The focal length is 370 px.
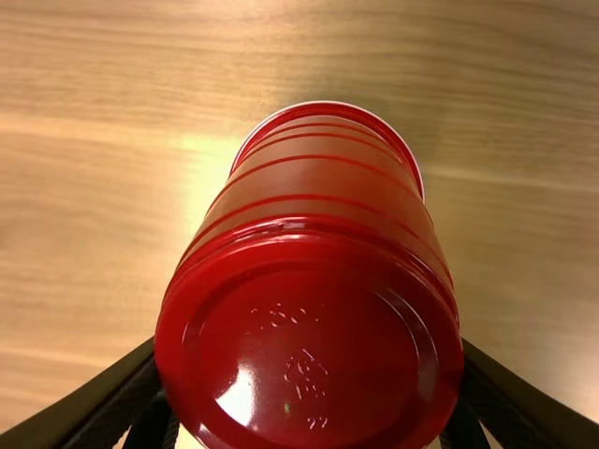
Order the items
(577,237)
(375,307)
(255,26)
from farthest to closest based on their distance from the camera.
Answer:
(577,237) > (255,26) > (375,307)

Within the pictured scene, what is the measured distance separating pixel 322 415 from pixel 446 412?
0.03 metres

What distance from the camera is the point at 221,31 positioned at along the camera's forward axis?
0.638ft

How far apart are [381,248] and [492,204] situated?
0.18 m

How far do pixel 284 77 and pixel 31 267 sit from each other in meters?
0.21

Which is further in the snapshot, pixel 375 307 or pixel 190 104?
pixel 190 104

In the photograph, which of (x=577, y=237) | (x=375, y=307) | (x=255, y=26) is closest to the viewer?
(x=375, y=307)

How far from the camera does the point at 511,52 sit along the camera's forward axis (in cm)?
19.0

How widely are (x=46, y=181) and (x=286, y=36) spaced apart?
171 millimetres

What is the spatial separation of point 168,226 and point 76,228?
0.200 ft

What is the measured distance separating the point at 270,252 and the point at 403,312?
0.085ft

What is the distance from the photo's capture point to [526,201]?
213mm

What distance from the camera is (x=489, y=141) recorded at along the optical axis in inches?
8.04

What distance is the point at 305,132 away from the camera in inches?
4.05

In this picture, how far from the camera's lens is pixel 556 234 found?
21.8 centimetres

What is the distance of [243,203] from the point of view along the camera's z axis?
0.07 m

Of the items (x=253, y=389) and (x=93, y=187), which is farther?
(x=93, y=187)

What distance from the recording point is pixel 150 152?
0.22 metres

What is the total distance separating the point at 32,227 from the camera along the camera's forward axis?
0.23 m

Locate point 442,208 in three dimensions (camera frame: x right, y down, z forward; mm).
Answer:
(83, -9, 217)

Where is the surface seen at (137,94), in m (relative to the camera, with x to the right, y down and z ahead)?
(-0.094, -0.073, 0.206)

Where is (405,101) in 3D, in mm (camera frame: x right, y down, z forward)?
(57, -67, 200)
